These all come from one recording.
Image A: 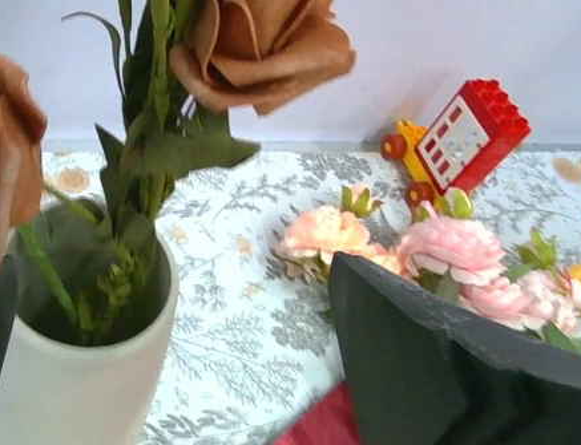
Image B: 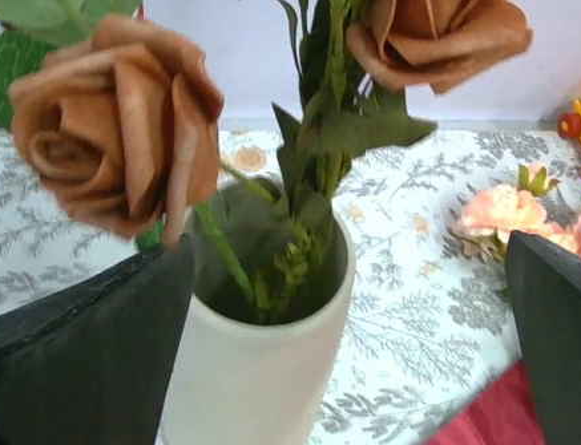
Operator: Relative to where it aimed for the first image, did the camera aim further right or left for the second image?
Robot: Left.
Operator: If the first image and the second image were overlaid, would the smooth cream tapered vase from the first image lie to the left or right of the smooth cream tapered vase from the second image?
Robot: Left.
